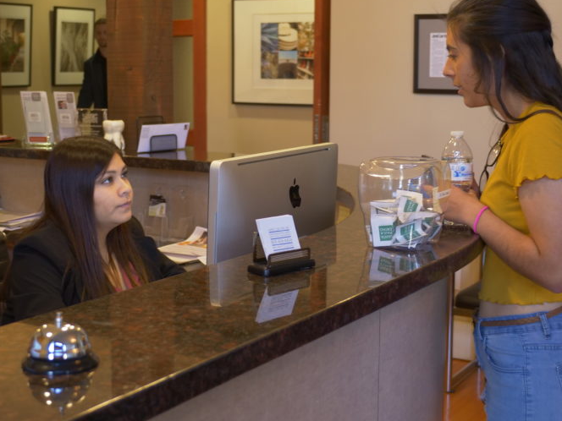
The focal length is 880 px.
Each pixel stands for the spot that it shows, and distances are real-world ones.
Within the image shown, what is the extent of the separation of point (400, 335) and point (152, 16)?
2.72 metres

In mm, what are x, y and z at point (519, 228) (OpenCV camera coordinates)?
(492, 38, 1806)

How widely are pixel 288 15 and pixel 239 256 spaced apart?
516 centimetres

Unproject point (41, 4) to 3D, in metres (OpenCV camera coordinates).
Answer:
(-2.07, -1.78, 7.57)

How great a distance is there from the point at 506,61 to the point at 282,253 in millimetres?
596

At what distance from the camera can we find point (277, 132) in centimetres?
710

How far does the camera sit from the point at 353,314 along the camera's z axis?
5.09 ft

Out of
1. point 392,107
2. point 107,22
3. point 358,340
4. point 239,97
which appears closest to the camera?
point 358,340

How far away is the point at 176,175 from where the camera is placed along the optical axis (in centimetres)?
387

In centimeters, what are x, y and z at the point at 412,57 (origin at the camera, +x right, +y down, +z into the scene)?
(79, -91, 523)

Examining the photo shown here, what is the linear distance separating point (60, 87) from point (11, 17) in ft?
2.60

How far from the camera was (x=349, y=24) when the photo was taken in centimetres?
542

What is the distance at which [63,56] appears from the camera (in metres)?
7.78

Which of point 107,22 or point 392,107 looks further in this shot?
point 392,107

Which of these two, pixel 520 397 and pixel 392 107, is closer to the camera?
pixel 520 397

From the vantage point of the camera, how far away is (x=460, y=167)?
6.86 ft

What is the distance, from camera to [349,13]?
540 centimetres

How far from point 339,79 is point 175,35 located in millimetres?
2427

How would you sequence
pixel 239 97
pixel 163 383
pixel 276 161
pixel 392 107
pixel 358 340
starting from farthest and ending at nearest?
1. pixel 239 97
2. pixel 392 107
3. pixel 276 161
4. pixel 358 340
5. pixel 163 383

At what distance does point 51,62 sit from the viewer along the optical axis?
7.70 m

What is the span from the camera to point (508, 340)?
1831 millimetres

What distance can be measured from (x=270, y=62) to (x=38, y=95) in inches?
118

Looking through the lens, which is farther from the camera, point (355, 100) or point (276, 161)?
point (355, 100)
